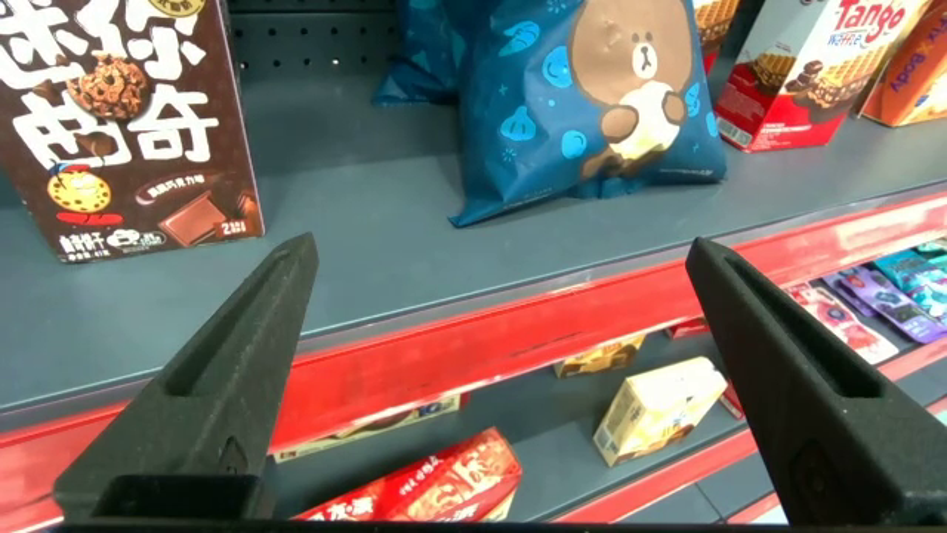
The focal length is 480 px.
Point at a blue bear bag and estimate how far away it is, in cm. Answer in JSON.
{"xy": [589, 120], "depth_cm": 26.1}
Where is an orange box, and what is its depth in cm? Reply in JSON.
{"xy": [906, 102], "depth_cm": 43.8}
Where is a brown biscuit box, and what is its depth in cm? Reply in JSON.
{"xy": [126, 154], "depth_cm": 20.1}
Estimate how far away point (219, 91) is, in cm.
20.3
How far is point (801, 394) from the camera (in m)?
0.079
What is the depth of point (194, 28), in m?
0.186
